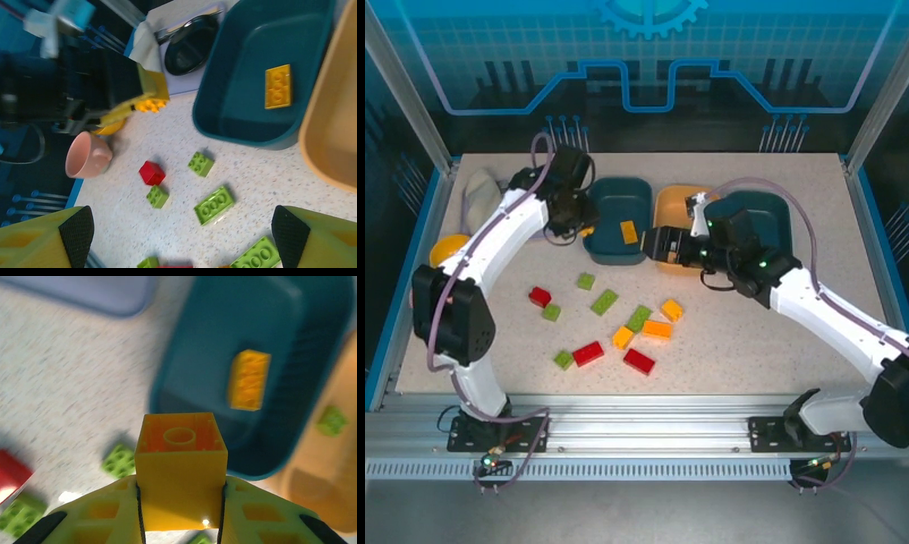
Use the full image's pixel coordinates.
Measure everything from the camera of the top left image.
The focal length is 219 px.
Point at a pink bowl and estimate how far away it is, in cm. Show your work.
Position in the image: (89, 158)
Edge pixels: (79, 178), (98, 137)
Span in the image = √((98 − 79)² + (178 − 137)²) = 45 px
Real span ≈ 10.7 cm
Depth = focal length × real span ÷ span in the image = 219 × 10.7 ÷ 45 = 52.1 cm
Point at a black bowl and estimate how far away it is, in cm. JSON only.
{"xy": [188, 47], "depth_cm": 48.7}
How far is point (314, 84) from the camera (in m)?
0.240
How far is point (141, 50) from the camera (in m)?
0.582
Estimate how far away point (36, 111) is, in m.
0.174
